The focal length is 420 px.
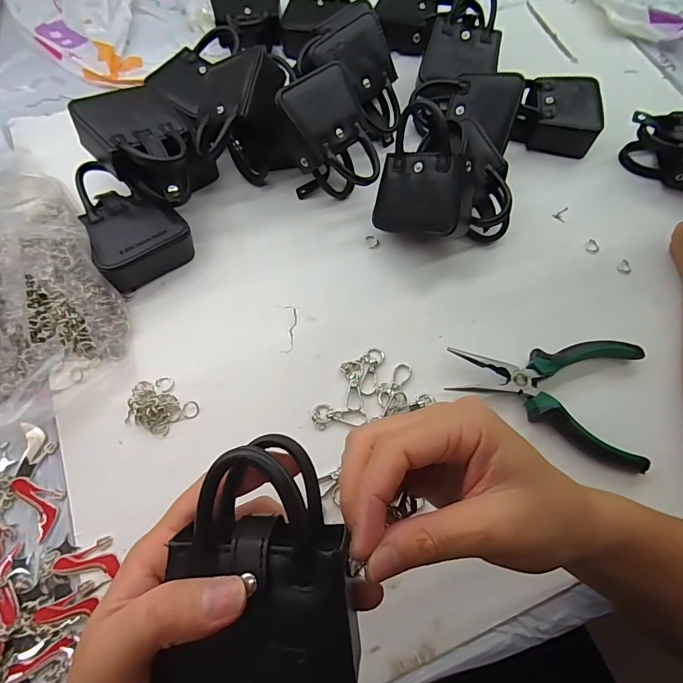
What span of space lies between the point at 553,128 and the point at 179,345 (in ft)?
1.324

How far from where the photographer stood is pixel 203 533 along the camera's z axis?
0.161 meters

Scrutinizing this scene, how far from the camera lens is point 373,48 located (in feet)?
1.264

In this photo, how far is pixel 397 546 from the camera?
16.1cm

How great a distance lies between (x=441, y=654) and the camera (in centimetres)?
26.8

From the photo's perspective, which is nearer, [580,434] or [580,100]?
[580,434]

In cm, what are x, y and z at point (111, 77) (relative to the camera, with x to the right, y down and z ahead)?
(-24.1, -27.7, 44.4)

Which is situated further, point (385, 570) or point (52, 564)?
point (52, 564)

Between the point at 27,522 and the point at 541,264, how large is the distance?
0.453 meters

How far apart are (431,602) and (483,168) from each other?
1.084ft

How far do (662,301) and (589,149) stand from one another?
6.61 inches

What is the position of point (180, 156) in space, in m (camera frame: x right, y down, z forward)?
(-0.124, -0.142, 0.325)

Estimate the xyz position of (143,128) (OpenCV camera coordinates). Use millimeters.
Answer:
(-156, -168, 334)

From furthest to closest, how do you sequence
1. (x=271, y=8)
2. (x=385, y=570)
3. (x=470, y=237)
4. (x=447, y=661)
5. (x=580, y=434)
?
(x=271, y=8) > (x=470, y=237) > (x=580, y=434) > (x=447, y=661) > (x=385, y=570)

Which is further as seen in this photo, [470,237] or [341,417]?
[470,237]

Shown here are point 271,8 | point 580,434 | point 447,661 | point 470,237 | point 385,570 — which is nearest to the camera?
point 385,570

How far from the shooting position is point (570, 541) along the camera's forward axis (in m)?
0.179

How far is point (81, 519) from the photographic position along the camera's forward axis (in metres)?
0.291

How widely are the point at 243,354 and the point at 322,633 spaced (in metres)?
0.224

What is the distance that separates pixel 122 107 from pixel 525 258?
364 millimetres

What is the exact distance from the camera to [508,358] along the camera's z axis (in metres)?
0.348

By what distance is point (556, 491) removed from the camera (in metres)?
0.183

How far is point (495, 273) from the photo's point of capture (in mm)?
384
